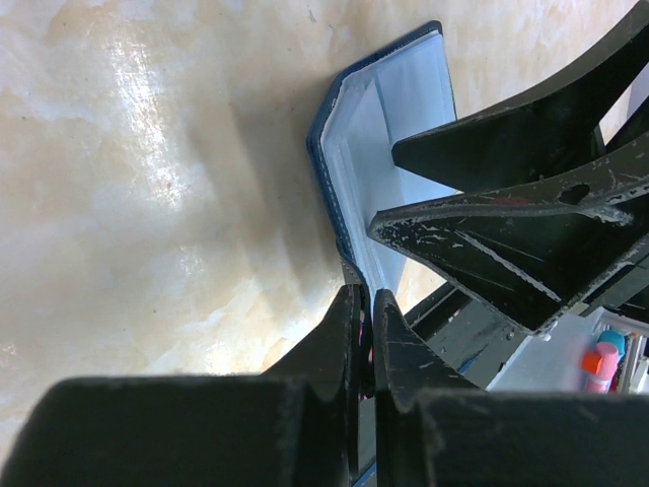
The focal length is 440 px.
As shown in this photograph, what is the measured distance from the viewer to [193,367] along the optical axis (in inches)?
7.18

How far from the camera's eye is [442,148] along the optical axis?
204mm

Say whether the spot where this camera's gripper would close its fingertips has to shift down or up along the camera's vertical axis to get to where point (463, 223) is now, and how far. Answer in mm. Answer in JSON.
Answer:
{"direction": "up", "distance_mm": 27}

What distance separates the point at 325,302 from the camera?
0.229 m

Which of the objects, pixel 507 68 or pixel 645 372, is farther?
pixel 645 372

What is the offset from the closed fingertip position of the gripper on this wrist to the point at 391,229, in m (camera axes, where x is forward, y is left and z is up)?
(0.027, -0.013, 0.025)

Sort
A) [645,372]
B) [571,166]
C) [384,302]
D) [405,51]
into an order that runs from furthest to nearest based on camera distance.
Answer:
1. [645,372]
2. [405,51]
3. [571,166]
4. [384,302]

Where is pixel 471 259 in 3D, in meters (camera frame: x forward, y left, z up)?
(0.172, -0.059, -0.006)

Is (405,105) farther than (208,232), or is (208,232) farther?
(405,105)

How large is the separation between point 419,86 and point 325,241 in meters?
0.096

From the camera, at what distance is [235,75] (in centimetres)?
16.4

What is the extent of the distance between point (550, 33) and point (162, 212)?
0.345 m

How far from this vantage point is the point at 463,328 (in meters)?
0.352

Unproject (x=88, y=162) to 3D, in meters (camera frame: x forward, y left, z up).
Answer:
(0.139, 0.071, 0.024)

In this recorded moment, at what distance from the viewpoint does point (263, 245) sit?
19.2 cm

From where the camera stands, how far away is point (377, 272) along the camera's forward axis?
0.214m

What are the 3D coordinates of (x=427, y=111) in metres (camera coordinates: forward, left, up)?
(0.236, -0.057, 0.073)

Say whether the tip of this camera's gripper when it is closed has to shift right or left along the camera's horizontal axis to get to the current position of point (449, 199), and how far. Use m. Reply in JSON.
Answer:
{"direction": "right", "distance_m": 0.033}

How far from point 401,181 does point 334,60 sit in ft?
0.229

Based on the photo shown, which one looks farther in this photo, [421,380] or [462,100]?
[462,100]

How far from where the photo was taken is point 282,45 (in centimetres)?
17.4

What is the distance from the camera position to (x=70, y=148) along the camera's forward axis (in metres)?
0.135

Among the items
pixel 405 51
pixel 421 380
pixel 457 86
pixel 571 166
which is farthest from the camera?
pixel 457 86

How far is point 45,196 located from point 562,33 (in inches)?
15.89

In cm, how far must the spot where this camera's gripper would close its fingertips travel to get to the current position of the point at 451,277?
4.8

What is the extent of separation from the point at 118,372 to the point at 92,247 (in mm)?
47

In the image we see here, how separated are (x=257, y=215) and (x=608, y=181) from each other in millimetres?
129
